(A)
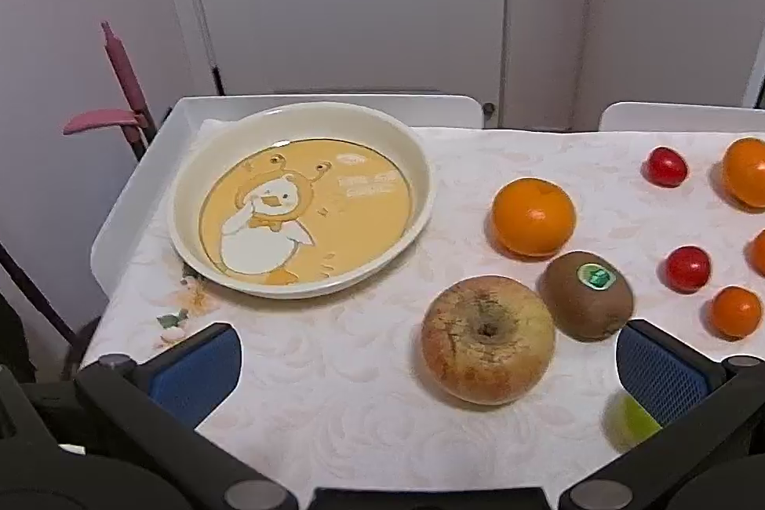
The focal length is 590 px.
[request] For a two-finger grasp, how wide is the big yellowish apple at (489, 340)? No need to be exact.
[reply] 7 cm
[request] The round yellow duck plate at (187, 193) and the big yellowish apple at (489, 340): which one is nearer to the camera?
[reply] the big yellowish apple
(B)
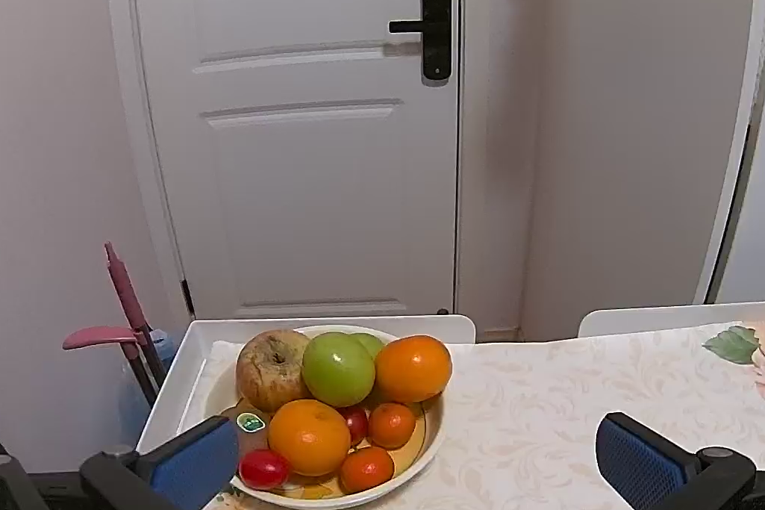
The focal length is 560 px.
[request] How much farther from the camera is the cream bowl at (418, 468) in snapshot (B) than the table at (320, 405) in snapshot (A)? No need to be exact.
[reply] 5 cm
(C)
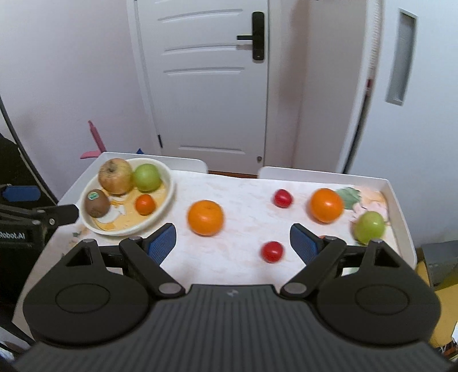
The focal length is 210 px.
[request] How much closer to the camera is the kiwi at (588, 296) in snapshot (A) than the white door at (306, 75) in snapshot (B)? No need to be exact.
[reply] 85 cm
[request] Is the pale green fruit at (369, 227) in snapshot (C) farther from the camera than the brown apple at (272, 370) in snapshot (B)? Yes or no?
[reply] no
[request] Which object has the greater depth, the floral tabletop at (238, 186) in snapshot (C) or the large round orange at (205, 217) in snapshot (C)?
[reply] the floral tabletop
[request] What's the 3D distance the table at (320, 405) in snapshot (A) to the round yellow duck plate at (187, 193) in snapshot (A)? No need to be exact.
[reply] 20 cm
